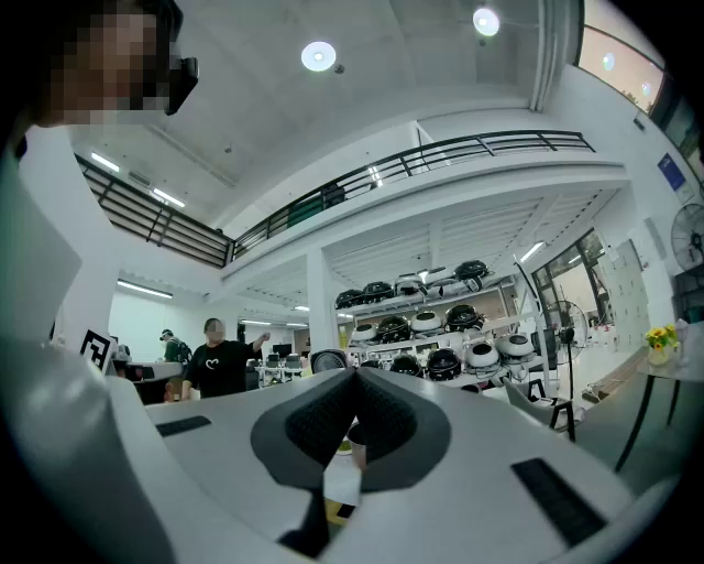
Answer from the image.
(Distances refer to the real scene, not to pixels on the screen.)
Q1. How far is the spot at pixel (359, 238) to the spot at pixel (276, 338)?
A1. I'd say 6.107 metres.

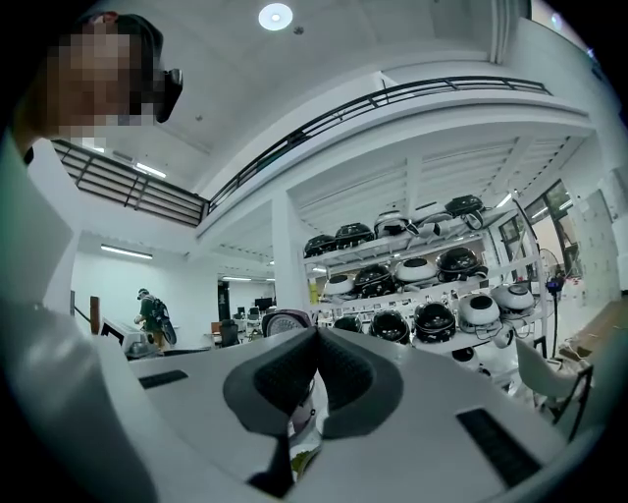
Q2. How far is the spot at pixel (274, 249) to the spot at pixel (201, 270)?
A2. I'd say 3.793 metres.

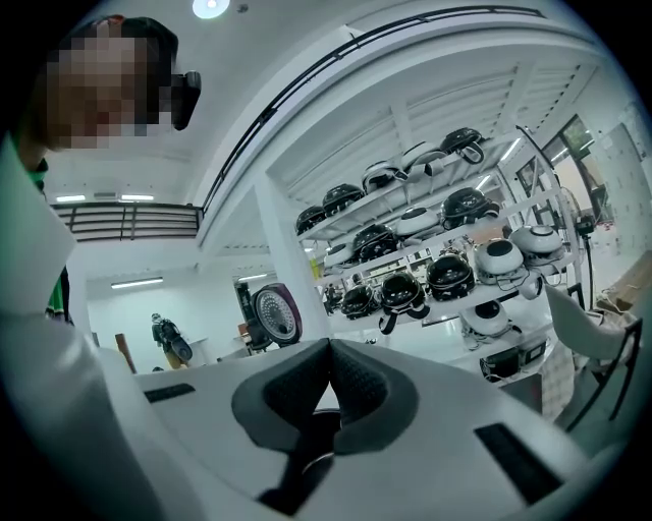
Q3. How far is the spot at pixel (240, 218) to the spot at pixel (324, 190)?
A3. I'd say 1.467 metres.

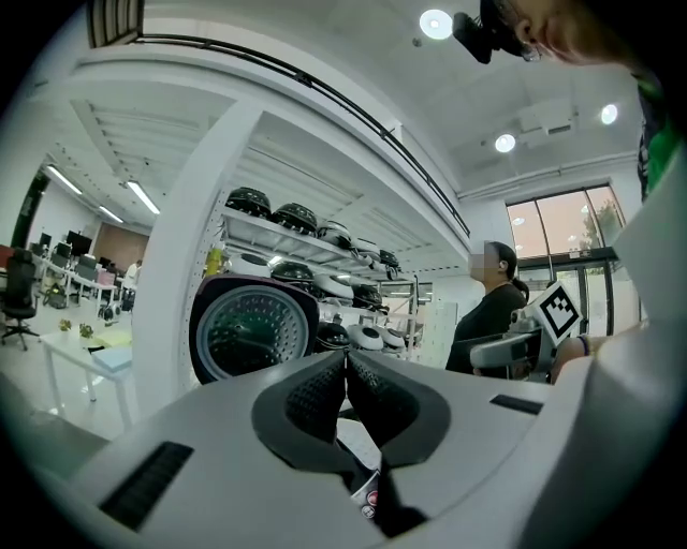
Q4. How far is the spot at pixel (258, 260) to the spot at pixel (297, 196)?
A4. I'd say 1.667 metres.

